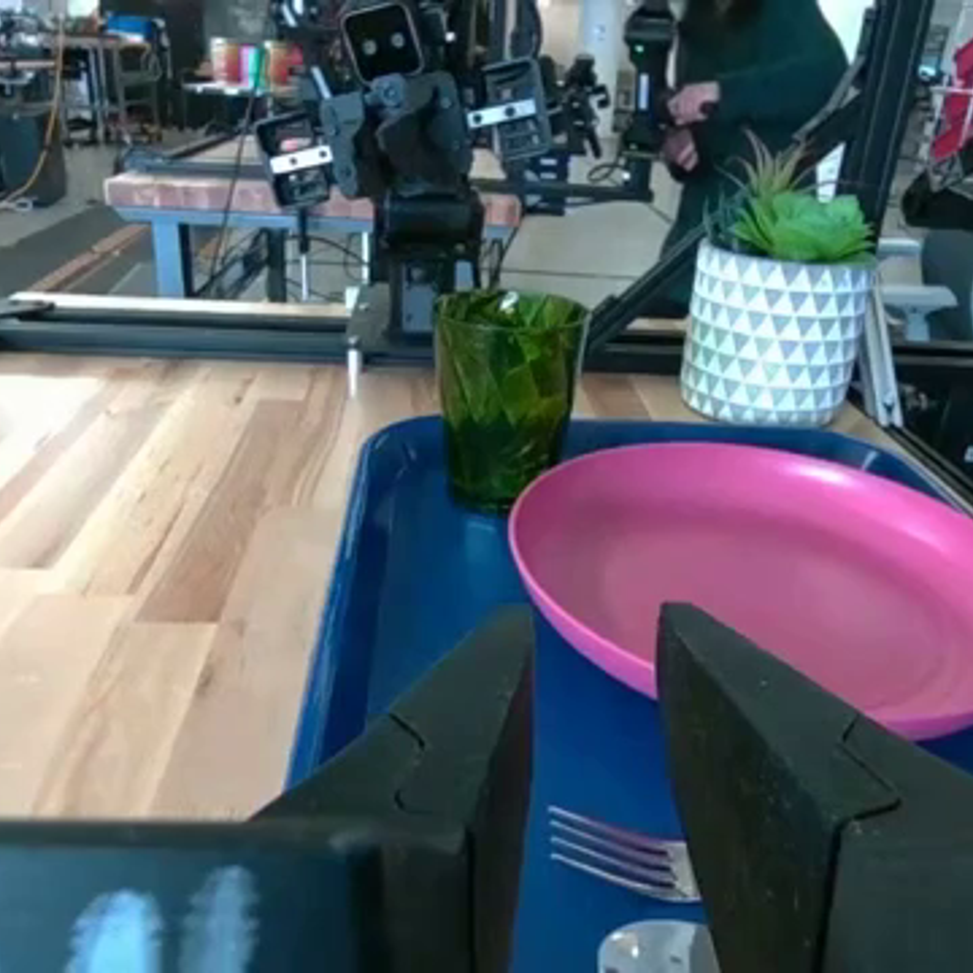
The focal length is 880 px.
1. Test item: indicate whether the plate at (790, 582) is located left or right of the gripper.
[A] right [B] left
A
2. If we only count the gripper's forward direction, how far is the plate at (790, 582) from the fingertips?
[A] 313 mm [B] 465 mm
A
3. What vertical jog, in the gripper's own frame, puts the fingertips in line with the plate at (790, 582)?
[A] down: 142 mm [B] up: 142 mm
A
